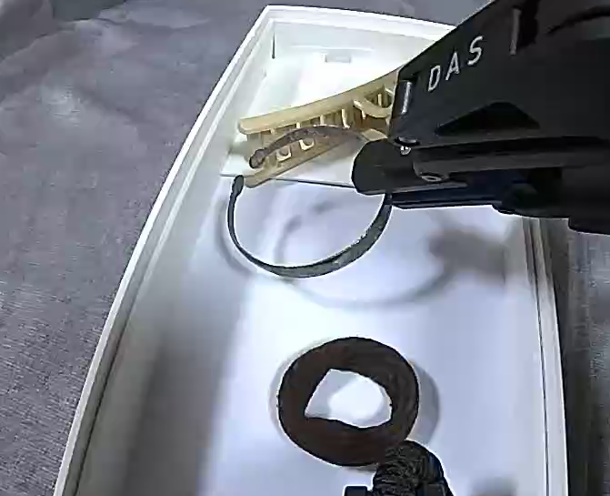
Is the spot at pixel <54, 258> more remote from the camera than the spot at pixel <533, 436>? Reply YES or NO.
YES.
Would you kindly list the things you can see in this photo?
White tray, cream claw clip, dark thin band, brown ring-shaped hair tie, black gripper, grey fabric.
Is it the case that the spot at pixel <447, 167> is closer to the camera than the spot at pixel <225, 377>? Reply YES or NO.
YES.
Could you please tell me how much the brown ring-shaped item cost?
Sorry, I can't tell its price from the photo.
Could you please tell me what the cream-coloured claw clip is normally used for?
It is normally used to hold hair in place.
